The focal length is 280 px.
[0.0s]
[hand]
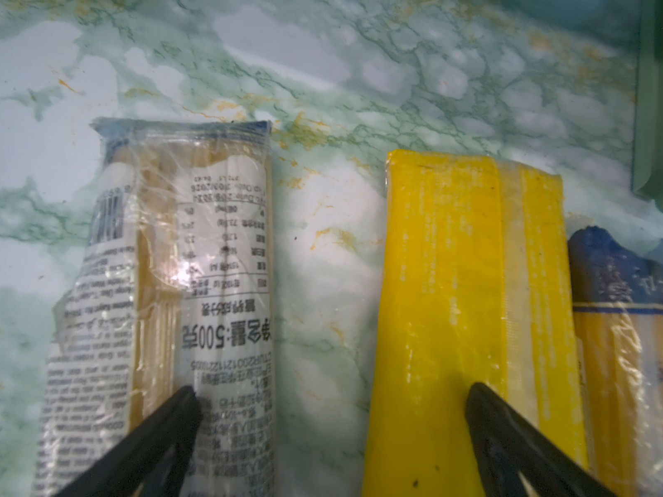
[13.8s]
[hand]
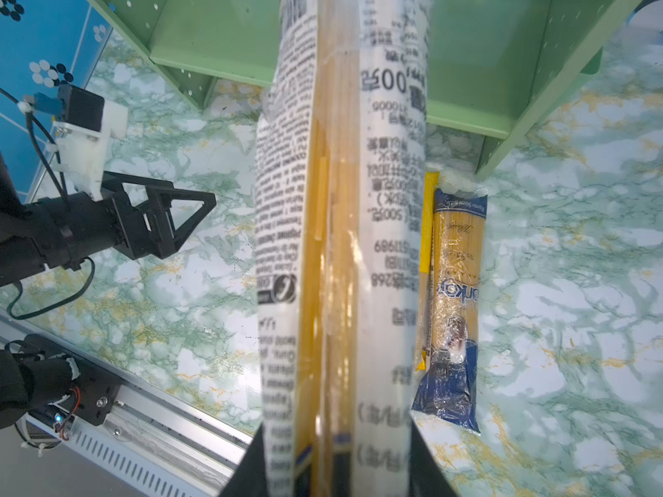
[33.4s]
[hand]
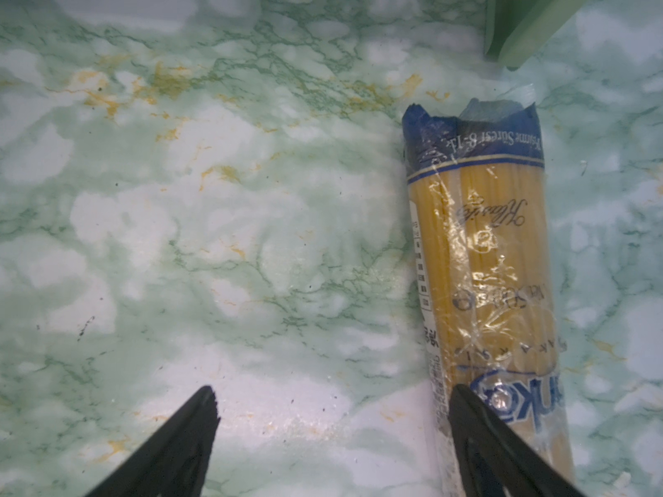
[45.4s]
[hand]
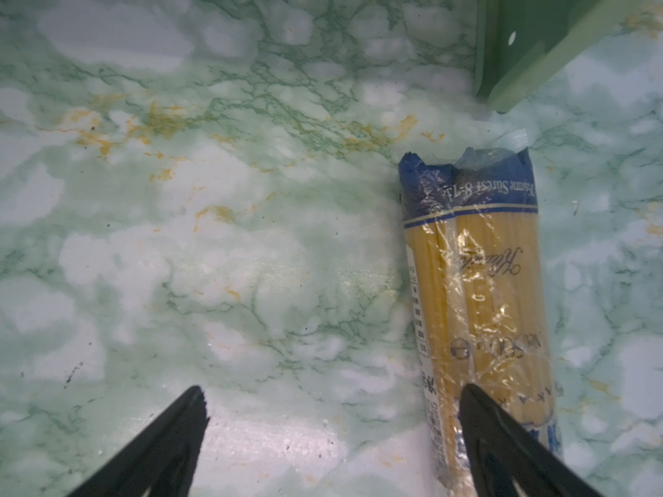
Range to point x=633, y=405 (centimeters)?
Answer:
Around 16 cm.
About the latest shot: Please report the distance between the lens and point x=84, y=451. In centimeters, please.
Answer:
Approximately 15 cm.
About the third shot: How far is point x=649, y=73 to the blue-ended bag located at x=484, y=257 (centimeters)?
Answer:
About 16 cm apart.
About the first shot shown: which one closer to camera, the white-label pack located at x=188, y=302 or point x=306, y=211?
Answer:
The white-label pack located at x=188, y=302 sits closer.
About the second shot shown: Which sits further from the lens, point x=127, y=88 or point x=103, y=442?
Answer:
It would be point x=127, y=88.
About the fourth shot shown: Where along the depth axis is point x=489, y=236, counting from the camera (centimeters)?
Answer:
Roughly 13 cm.
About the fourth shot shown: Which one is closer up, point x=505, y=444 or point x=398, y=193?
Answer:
Pretty sure it's point x=505, y=444.
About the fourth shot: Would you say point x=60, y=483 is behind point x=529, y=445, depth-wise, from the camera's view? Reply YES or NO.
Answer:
YES
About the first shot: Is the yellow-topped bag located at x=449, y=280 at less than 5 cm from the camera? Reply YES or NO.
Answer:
NO
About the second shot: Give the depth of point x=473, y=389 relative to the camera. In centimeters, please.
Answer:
Depth: 34 cm.
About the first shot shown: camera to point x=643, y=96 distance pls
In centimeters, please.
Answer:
About 17 cm from the camera.
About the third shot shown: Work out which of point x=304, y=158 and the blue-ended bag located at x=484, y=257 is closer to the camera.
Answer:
The blue-ended bag located at x=484, y=257 is nearer.
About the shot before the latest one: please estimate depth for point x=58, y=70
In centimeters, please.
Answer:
I'd estimate 15 cm.
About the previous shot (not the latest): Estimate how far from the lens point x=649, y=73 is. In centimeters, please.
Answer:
Around 16 cm.
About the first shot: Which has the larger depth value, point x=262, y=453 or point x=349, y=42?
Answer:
Point x=349, y=42 is more distant.
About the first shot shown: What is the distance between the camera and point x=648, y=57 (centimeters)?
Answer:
Around 17 cm.
